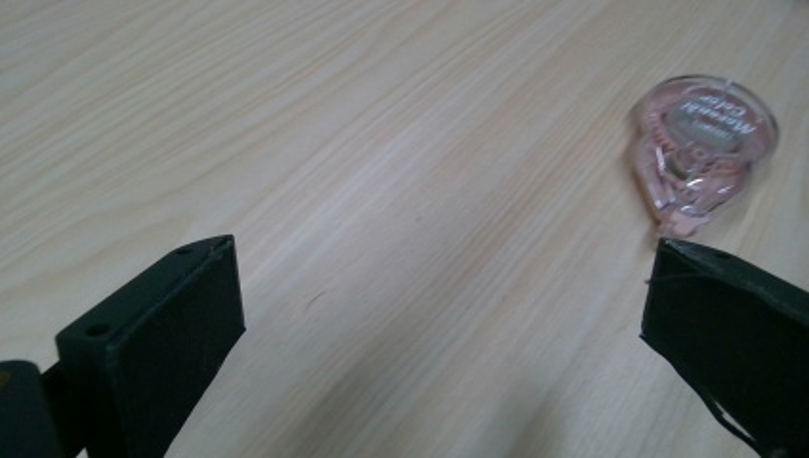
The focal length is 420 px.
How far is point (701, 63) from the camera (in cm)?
21.0
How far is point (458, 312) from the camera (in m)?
0.137
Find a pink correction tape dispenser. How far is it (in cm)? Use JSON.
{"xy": [708, 126], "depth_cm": 17.0}
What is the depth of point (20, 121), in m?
0.177
